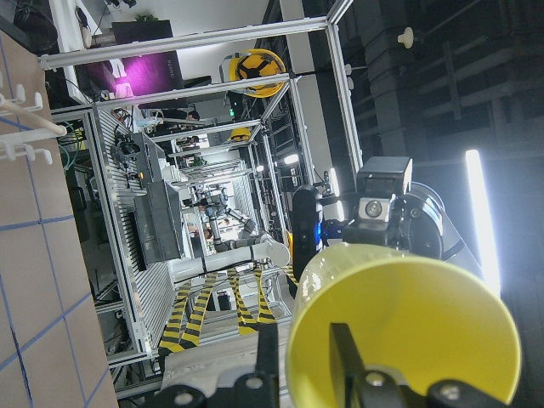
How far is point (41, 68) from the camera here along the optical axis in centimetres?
115.7

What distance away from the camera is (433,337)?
18.8 cm

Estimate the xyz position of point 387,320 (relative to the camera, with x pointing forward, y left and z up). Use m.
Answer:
(0.197, -0.056, -0.058)

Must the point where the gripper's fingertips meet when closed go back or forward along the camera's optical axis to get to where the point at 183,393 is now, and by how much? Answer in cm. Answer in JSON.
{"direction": "back", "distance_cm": 5.6}

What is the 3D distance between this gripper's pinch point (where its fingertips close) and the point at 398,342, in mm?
62

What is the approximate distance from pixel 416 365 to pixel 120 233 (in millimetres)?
1740

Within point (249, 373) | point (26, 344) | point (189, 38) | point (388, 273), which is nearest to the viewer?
point (249, 373)

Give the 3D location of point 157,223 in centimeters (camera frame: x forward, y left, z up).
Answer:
(198.0, 58.6, -9.3)

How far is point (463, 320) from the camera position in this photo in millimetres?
174

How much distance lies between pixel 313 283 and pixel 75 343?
1.049 metres

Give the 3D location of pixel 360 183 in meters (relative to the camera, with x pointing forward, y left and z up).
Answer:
(0.239, -0.052, 0.014)

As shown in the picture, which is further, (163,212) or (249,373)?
(163,212)

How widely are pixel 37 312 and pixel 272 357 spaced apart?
91.2cm

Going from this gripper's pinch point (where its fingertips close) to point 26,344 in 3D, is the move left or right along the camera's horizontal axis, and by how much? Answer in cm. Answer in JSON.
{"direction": "left", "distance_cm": 50.7}

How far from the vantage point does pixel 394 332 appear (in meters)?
0.197

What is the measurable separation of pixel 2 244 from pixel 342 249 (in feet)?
2.660

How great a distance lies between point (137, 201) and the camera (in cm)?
196.8

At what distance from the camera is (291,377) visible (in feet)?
0.518

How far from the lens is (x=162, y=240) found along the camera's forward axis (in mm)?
1979

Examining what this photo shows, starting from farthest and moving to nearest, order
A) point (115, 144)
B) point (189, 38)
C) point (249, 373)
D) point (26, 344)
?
point (115, 144)
point (189, 38)
point (26, 344)
point (249, 373)

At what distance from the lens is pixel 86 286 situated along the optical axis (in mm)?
1183

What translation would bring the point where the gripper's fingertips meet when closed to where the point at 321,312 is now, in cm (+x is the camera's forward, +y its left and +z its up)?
(2.4, -1.0, 0.7)

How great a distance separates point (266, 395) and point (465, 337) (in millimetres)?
112

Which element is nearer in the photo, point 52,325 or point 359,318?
point 359,318

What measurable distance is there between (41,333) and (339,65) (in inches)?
43.28

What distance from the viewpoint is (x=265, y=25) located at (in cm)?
126.5

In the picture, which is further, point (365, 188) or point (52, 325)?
point (52, 325)
